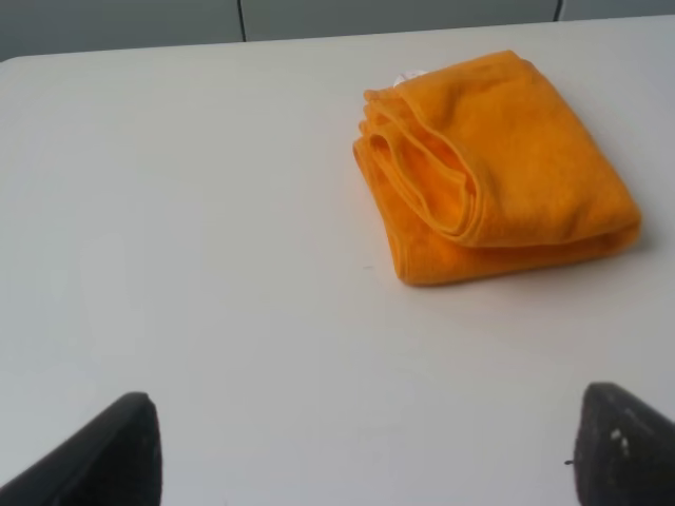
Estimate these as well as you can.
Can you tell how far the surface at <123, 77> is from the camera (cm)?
62.4 cm
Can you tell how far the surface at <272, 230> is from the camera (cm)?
49.8 cm
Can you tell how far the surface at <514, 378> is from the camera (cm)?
41.8 cm
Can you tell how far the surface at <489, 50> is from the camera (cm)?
65.6 cm
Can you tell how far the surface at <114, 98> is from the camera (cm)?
60.3 cm
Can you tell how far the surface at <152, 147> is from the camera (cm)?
56.0 cm
